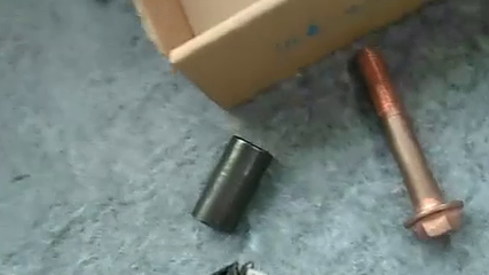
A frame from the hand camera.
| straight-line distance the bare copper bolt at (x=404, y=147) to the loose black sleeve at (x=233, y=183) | 6.3 centimetres |
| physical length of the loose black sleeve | 3.4 centimetres |
